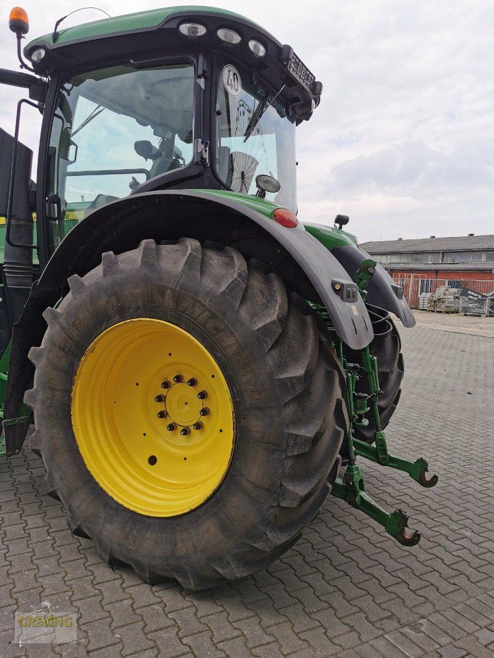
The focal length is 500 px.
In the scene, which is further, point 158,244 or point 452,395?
point 452,395

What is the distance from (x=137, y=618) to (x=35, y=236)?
242cm

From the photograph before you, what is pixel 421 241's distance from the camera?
4731cm

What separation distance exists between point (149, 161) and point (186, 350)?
1130 mm

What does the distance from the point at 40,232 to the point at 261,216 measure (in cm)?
172

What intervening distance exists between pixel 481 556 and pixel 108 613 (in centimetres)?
184

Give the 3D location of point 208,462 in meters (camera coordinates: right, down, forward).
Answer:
(-0.18, 0.61, 2.29)

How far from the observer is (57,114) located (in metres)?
2.97

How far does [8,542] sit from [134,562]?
77 cm

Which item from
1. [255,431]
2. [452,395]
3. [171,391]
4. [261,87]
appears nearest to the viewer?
[255,431]

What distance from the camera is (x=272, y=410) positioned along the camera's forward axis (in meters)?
1.90

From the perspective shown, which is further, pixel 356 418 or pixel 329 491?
pixel 356 418

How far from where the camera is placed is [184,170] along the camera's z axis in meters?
2.57

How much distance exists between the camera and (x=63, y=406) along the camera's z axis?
2.32 m

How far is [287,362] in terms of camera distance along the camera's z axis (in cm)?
193

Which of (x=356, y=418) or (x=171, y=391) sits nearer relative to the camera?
(x=171, y=391)

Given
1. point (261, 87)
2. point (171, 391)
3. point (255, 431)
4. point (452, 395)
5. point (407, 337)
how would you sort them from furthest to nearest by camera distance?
point (407, 337) → point (452, 395) → point (261, 87) → point (171, 391) → point (255, 431)

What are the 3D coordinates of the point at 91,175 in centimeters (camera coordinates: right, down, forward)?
(-91, -90, 292)

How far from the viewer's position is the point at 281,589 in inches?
85.8

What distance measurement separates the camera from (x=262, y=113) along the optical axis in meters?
2.90

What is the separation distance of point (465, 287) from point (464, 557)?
2820 cm

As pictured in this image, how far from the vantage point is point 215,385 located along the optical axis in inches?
88.6

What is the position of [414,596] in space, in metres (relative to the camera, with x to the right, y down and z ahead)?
(0.73, 1.17, 2.18)
